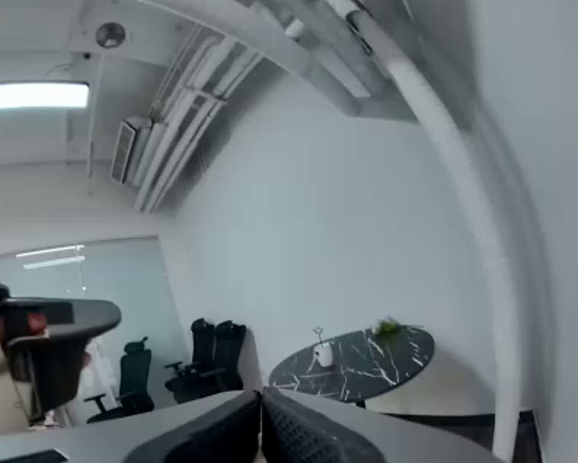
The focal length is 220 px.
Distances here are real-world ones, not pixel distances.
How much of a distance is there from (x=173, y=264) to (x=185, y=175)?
1264mm

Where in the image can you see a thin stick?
[318, 335]

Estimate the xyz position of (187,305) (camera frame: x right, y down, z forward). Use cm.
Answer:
(-142.3, 99.6, 274.8)

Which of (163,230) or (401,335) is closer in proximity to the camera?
(401,335)

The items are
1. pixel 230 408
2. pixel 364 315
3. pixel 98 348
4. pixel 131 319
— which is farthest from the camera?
pixel 131 319

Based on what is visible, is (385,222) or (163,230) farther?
(163,230)

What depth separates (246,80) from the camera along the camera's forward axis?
6.726 feet

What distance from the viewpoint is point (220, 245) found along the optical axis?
7.729ft

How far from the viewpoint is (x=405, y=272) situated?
1.22 m

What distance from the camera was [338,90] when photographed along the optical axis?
120.3cm

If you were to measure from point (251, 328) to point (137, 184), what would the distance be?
2.27 m

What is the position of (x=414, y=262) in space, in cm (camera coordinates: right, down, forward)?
(71.5, 15.3, 119.0)

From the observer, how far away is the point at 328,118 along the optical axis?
1.54 m

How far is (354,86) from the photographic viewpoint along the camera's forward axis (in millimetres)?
1369

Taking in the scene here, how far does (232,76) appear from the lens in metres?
1.63

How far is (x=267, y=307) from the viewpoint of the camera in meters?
1.91

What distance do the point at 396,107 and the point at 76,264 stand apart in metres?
3.40

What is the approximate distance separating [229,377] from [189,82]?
2666 mm
